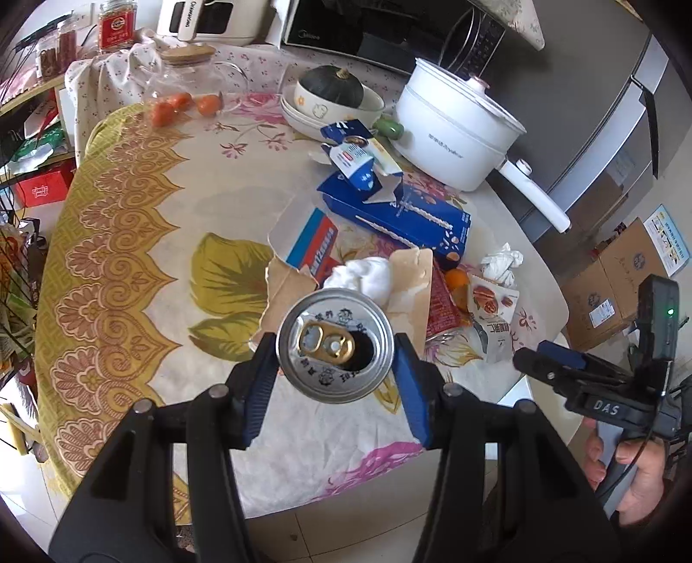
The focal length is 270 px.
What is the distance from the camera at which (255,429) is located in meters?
0.07

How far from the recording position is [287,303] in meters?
0.18

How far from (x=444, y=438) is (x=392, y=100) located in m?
0.65

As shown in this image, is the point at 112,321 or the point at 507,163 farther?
the point at 507,163

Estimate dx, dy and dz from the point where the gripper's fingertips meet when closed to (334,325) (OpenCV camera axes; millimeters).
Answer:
(0, -14, -28)

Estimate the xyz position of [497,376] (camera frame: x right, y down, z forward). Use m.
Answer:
(0.185, 0.117, 0.243)

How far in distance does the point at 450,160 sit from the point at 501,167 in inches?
5.12

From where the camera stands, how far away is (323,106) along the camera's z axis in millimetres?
327

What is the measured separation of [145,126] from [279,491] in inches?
19.31

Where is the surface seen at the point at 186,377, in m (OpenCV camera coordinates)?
(-0.109, 0.078, 0.164)

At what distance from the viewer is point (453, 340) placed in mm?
253

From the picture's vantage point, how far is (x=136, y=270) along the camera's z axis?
19.1 cm

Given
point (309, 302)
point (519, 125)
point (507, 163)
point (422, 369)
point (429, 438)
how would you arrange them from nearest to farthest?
point (429, 438)
point (422, 369)
point (309, 302)
point (519, 125)
point (507, 163)

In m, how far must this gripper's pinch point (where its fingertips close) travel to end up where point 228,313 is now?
0.11

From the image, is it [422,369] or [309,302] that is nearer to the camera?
[422,369]

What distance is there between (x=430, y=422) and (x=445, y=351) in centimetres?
20.1

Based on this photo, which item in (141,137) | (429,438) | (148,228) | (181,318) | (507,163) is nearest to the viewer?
(429,438)

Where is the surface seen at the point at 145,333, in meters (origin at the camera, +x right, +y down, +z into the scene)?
(-0.150, 0.048, 0.168)

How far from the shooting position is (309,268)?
196 millimetres

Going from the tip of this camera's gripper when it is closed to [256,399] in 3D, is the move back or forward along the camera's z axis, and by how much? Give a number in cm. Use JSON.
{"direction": "back", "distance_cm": 5.2}

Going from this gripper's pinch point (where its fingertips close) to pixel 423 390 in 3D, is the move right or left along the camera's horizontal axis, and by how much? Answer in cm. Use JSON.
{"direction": "right", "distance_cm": 2.9}

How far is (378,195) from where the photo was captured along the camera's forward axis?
277 mm

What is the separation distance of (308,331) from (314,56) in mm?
534

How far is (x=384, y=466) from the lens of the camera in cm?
17.5

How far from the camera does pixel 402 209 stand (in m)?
0.29

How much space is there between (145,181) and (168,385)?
233mm

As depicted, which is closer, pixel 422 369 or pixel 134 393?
pixel 422 369
